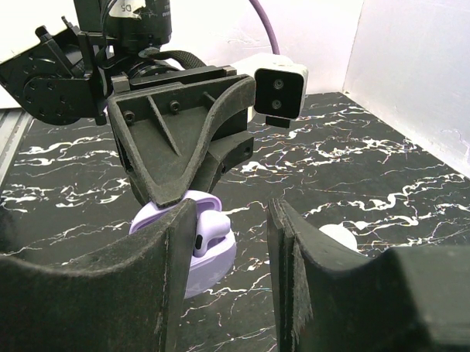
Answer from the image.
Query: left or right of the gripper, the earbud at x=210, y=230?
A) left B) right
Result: A) left
